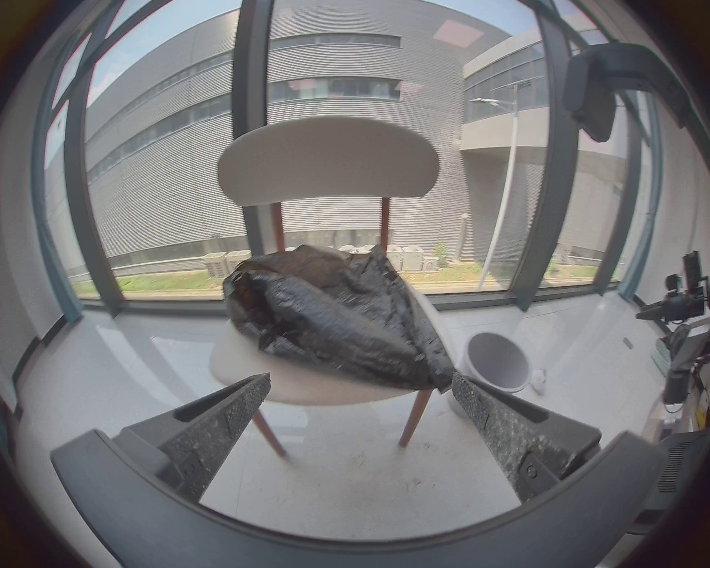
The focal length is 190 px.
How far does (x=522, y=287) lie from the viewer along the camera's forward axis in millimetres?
921

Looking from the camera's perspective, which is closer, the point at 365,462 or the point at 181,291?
the point at 365,462

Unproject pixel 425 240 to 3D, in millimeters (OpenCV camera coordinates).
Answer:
(333, -210, 859)

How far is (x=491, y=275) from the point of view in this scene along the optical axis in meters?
0.99

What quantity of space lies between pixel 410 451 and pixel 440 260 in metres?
0.82

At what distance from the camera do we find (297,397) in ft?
0.69

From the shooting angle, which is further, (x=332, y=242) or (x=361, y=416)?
(x=332, y=242)

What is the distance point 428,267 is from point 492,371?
57.9cm

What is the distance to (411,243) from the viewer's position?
862mm

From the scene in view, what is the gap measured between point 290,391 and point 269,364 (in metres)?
0.06

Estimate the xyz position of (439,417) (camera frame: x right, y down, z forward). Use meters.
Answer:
(0.283, 0.443, 0.530)

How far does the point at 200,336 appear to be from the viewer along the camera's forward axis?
0.80 metres

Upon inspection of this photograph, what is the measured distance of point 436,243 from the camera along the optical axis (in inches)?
34.24

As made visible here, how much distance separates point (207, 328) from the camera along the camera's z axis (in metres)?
0.85

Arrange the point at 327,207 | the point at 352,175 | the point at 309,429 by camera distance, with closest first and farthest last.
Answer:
the point at 352,175
the point at 309,429
the point at 327,207

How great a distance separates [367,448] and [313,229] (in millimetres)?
823

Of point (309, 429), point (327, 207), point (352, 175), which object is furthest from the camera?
point (327, 207)

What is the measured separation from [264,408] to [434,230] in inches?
39.54

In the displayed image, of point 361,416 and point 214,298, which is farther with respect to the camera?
point 214,298

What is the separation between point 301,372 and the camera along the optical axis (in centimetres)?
24.1

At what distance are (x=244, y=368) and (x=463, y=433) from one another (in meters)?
0.67

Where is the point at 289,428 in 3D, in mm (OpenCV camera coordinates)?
(-205, 454, 504)

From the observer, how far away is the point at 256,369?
0.24 metres
